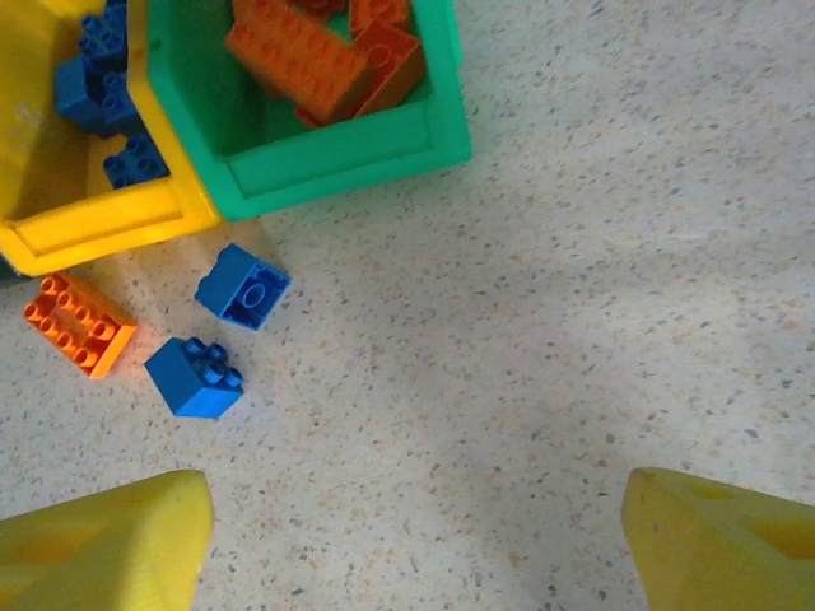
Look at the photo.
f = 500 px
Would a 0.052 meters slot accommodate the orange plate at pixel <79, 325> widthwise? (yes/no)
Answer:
yes
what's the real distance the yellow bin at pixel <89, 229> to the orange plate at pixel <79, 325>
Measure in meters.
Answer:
It comes to 0.052 meters.
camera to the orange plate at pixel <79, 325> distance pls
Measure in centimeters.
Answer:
Maybe 25.8 centimeters.
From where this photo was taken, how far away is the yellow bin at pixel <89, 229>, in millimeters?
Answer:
Its depth is about 243 millimeters.
